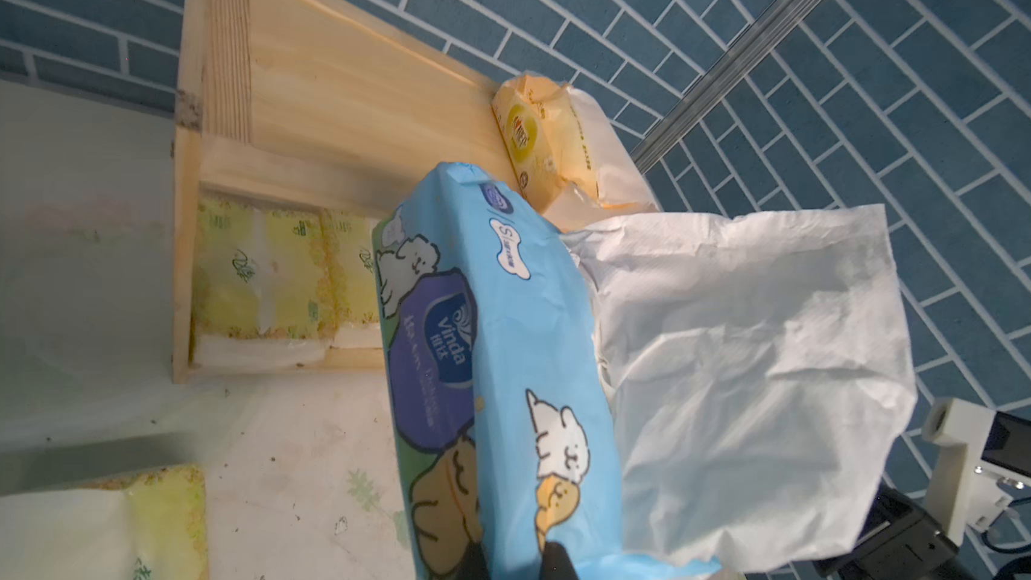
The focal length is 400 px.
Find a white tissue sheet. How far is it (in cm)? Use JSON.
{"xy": [753, 333], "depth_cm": 13.8}
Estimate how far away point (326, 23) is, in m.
0.262
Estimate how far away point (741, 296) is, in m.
0.147
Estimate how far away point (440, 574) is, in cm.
9.1
